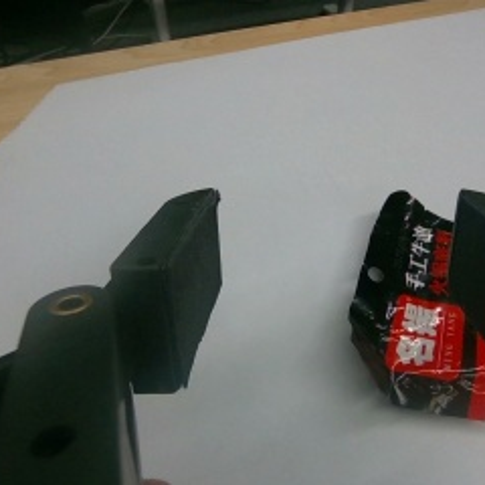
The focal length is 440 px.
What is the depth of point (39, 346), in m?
0.065
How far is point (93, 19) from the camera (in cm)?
172.5
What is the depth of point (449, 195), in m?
0.279
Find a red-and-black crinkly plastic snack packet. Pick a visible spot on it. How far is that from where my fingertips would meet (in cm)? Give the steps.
Where the fingertips would meet: at (328, 223), depth ≈ 10.8 cm
Red-and-black crinkly plastic snack packet: at (427, 356), depth ≈ 19.1 cm
Ahead = object depth − fingertip depth = 19.1 − 10.8 = 8.3 cm
Right of the fingertips ≈ 4.7 cm
Down from the fingertips ≈ 5.4 cm
Straight-line distance = √(ahead² + right² + down²) = √(8.3² + 4.7² + 5.4²) = 11.0 cm
